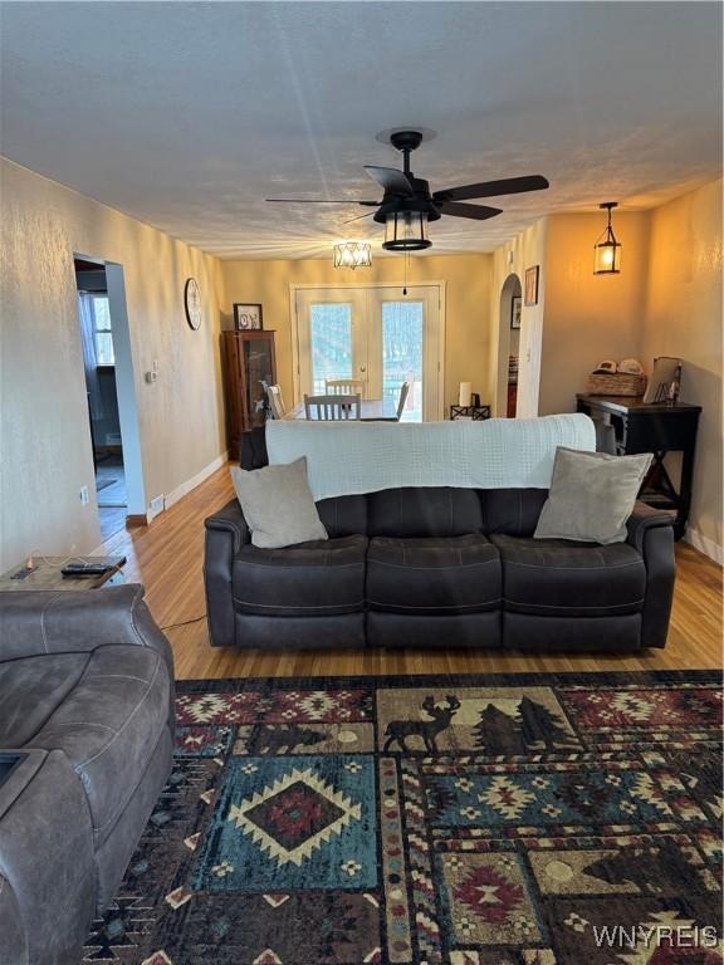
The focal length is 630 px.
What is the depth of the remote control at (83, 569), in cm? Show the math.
Edge pixels: (61, 568), (112, 568)
Real span parallel to the image plane: about 22.0 cm
Span in pixels = 112 - 61 = 51 px
Distance = focal length * real span / span in pixels = 630 * 22.0 / 51 = 271.8 cm
